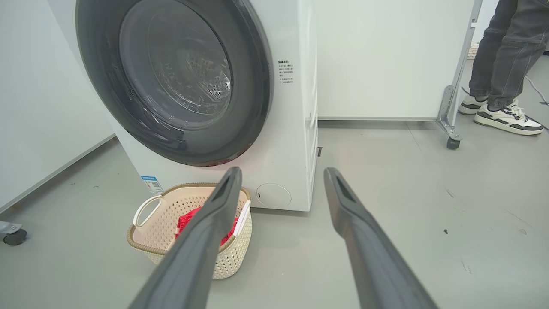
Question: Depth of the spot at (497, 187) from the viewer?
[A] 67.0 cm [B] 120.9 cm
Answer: [A]

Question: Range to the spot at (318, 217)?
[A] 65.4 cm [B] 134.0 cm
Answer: [A]

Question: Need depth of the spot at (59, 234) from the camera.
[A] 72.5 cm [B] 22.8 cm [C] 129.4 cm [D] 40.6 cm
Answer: [A]

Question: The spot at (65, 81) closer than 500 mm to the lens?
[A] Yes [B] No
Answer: [B]

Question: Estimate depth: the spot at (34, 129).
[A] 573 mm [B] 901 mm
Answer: [B]

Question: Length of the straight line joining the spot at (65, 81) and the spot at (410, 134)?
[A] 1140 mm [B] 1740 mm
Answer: [B]

